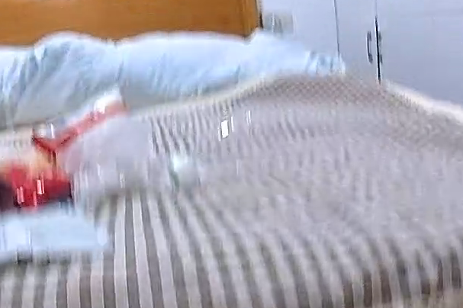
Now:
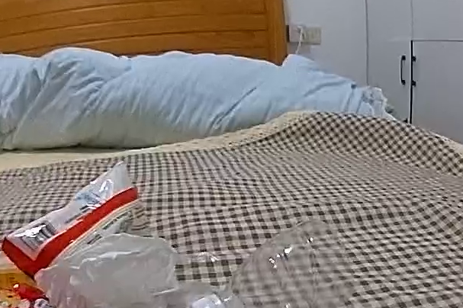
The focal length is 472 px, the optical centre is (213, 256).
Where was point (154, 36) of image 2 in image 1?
[136, 25]
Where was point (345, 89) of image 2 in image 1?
[305, 55]
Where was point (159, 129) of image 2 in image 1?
[144, 97]
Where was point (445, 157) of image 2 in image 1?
[387, 98]
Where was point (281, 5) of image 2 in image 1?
out of view
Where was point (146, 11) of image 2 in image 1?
[127, 5]
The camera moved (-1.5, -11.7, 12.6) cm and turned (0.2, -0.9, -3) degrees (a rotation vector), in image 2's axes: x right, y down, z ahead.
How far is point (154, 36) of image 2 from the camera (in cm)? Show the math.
Same point in image 1: (136, 25)
Lens distortion: too large to triangulate
Depth by eye ≈ 186.9 cm
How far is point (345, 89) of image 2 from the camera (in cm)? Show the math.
Same point in image 1: (305, 55)
Lens distortion: too large to triangulate
Depth by eye ≈ 93.9 cm
